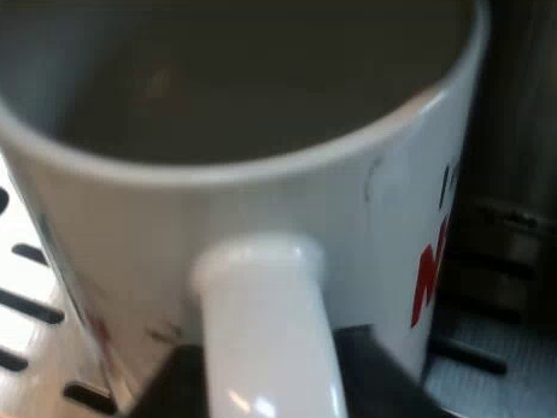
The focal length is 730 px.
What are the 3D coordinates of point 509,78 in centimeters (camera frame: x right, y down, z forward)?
(5.8, -3.3, 18.9)

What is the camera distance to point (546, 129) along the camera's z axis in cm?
19.6

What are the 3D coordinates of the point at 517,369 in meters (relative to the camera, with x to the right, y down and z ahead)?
(0.060, 0.040, 0.186)

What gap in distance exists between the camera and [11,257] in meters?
0.216

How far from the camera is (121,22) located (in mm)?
154

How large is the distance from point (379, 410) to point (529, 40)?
0.124 m

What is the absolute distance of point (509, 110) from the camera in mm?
196

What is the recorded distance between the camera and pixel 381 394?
0.281 feet

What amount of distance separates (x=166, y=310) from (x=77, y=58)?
0.207 ft

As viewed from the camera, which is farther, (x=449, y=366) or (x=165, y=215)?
(x=449, y=366)

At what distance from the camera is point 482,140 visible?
0.678 ft

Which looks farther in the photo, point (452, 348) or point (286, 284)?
point (452, 348)

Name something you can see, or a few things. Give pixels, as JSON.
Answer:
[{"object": "mug", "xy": [224, 165]}]

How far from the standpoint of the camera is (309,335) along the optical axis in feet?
0.295

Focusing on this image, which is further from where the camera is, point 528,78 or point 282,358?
point 528,78

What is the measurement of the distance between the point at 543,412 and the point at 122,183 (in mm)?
127

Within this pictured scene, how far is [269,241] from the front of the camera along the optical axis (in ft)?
0.331

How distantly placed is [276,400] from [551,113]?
137 millimetres
